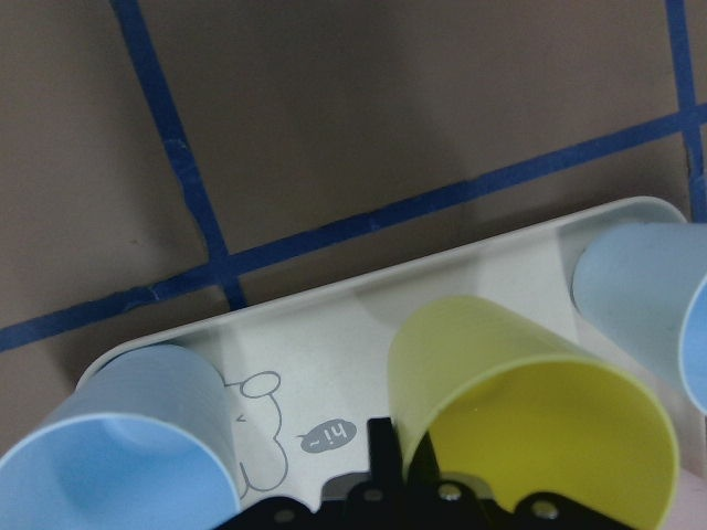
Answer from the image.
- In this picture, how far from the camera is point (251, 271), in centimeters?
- Point (251, 271) sits about 23.2 cm away.
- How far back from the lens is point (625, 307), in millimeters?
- The depth is 209 mm.
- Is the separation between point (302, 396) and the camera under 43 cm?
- Yes.
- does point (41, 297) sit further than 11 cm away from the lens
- Yes.
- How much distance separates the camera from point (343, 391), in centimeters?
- Depth: 25.2 cm.
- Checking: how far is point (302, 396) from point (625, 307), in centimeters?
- 14.9 cm
